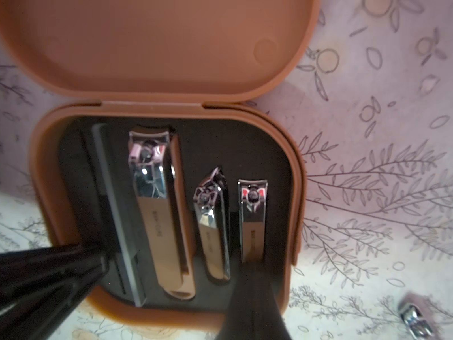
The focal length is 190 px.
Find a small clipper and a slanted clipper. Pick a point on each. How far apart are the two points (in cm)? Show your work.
Small clipper: pixel (252, 218), depth ≈ 8.8 cm
Slanted clipper: pixel (212, 229), depth ≈ 8.7 cm
Gap across the image ≈ 1.9 cm
Depth gap = 8.8 − 8.7 = 0.1 cm
Straight-line distance = √(gap across the image² + depth gap²) = √(1.9² + 0.1²) = 1.9 cm
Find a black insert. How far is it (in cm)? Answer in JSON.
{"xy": [218, 141], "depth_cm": 7.9}
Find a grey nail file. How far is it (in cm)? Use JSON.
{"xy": [121, 212], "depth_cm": 8.8}
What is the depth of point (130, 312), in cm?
10.5
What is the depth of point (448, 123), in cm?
8.0
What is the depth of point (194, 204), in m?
0.088
